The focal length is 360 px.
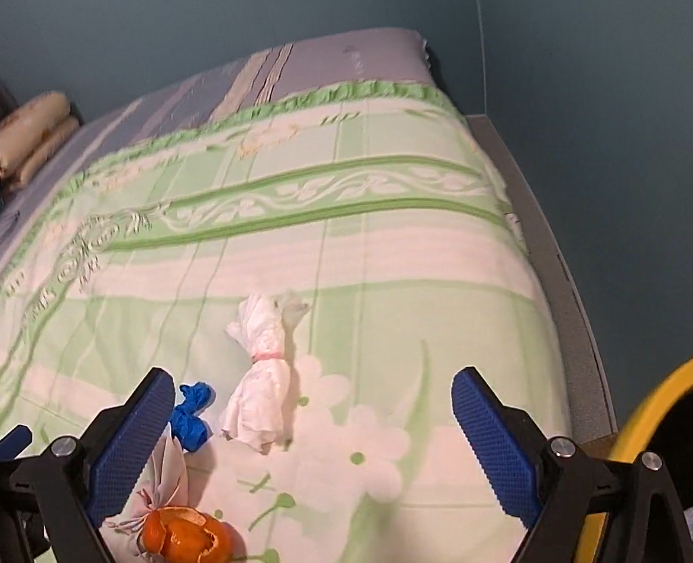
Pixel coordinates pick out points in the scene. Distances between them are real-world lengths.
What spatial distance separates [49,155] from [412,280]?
186.6cm

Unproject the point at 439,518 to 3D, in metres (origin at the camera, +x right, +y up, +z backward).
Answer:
(0.061, -0.147, -0.187)

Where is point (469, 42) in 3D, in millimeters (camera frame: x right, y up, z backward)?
(547, 996, -1235)

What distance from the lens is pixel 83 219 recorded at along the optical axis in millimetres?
585

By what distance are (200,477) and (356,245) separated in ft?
0.824

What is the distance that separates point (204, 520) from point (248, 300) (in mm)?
203

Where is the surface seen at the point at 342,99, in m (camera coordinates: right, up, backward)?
(-0.002, 0.323, -0.590)

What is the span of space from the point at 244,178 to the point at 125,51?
1.520m

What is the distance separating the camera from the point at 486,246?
328mm

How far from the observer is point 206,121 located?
86.0 centimetres

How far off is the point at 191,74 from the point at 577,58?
156.3 cm

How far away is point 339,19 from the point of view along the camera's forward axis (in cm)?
120.7

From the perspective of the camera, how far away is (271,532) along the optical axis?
202mm

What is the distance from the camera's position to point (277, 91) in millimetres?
846

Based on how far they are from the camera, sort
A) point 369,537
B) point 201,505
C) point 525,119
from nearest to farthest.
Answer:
point 369,537, point 201,505, point 525,119

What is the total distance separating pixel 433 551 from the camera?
17.4cm

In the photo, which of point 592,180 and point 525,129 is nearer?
point 592,180

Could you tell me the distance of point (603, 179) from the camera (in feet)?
2.042

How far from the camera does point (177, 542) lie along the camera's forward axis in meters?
0.172

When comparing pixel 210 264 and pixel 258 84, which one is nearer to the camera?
pixel 210 264

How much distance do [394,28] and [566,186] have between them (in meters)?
0.901

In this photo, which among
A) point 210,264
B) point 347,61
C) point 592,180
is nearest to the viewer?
point 210,264
